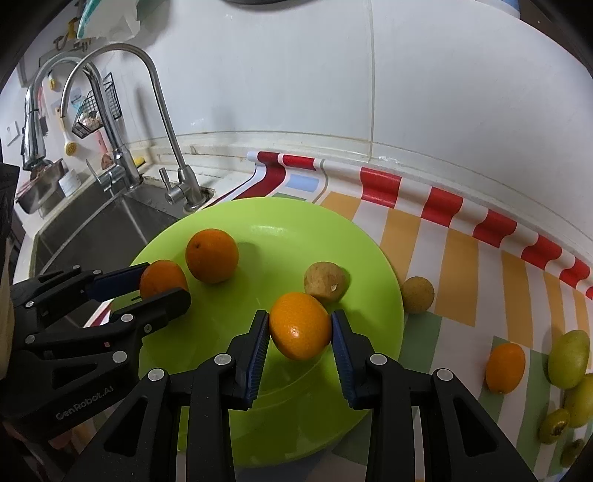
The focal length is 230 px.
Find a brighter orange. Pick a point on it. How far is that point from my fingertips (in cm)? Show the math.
Where the fingertips would meet: pixel (301, 318), depth ≈ 12.9 cm
Brighter orange: pixel (299, 325), depth ≈ 10.5 cm
Forward = object depth − fingertip depth = 10.5 − 12.9 = -2.4 cm
Right of the fingertips ≈ -0.1 cm
Down from the fingertips ≈ -0.3 cm
Total distance = √(forward² + right² + down²) = √((-2.4)² + (-0.1)² + (-0.3)²) = 2.4 cm
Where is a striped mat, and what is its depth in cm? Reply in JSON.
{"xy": [463, 260], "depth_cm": 17.5}
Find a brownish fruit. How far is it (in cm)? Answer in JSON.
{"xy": [325, 281], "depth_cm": 14.4}
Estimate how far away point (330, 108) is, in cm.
21.2
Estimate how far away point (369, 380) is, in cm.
7.1
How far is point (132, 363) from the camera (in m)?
0.068
